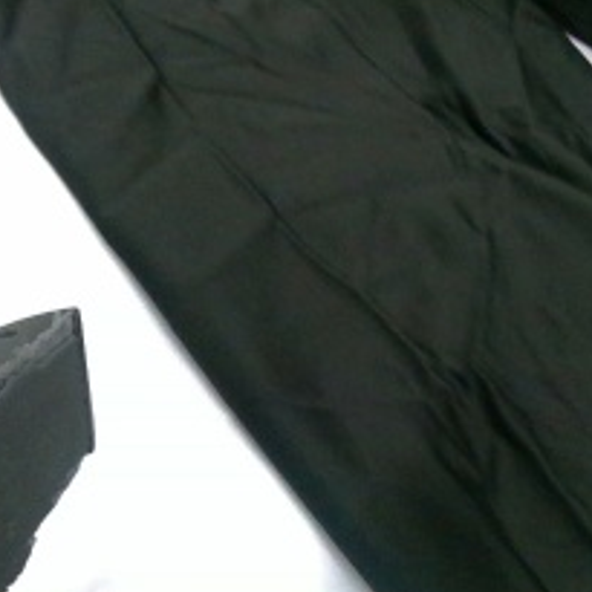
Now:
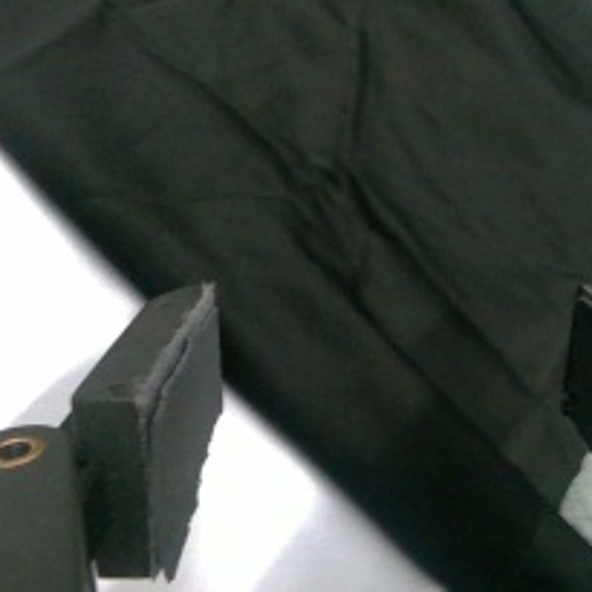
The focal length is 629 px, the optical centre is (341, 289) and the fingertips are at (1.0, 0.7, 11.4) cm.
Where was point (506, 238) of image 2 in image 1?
out of view
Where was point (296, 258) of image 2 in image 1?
[431, 464]
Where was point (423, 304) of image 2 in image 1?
[545, 513]
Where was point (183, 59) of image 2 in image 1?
[337, 265]
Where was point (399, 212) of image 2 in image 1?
[523, 415]
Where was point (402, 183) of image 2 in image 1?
[526, 386]
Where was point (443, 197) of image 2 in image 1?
[564, 401]
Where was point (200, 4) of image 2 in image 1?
[351, 212]
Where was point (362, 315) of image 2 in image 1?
[490, 525]
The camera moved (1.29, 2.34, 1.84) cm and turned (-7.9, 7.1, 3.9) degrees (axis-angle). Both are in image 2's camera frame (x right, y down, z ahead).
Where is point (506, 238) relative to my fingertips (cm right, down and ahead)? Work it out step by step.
In image 1: out of view, so can't triangulate
Depth by eye ≈ 14.4 cm
Right of the camera = (x - centre x) * depth / focal length = (506 - 341) * 14.4 / 629 = 3.8 cm
Down from the camera = (y - centre y) * depth / focal length = (238 - 289) * 14.4 / 629 = -1.2 cm
Offset = (right, down, depth) - fingertips = (3.8, -1.2, 14.4) - (1.0, 0.7, 11.4) = (2.8, -1.9, 3.0) cm
Between the fingers? no
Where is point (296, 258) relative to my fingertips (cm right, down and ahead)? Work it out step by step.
In image 1: (431, 464)
Lens distortion: small
With the camera's turn undone = (431, 464) rotated by (7.9, -7.1, -3.9) degrees = (359, 368)
Disparity in y = 368 - 258 = 110 px
Pixels from centre = 368 - 289 = 79 px
Depth = (focal length * move down - pixels from centre * move ahead) / disparity = (629 * 2.34 - 79 * 1.84) / 110 = (1471.86 - 145.36) / 110 = 1326.5 / 110 = 12.1 cm
Right of the camera = (x - centre x) * depth / focal length = (296 - 341) * 12.1 / 629 = -0.9 cm
Down from the camera = (y - centre y) * depth / focal length = (258 - 289) * 12.1 / 629 = -0.6 cm
Offset = (right, down, depth) - fingertips = (-0.9, -0.6, 12.1) - (1.0, 0.7, 11.4) = (-1.9, -1.3, 0.7) cm
Between the fingers? maybe
